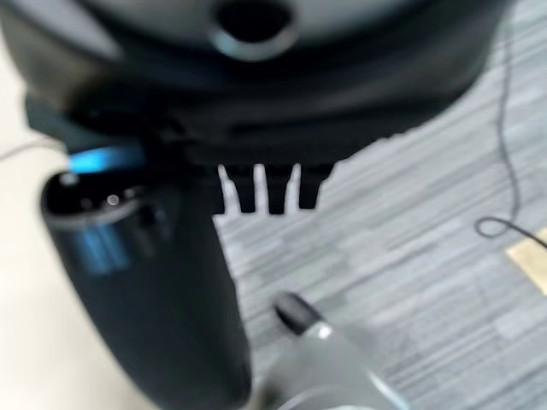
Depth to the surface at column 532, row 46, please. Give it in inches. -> Maybe 29.2 inches.
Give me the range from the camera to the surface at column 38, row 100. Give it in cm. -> About 6.1 centimeters.
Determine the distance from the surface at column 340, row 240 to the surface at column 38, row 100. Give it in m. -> Just about 0.631 meters.
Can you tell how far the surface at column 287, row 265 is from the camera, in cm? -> Approximately 64.4 centimeters.
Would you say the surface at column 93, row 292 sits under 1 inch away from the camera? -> no
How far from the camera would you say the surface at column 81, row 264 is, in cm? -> Roughly 6.4 centimeters.
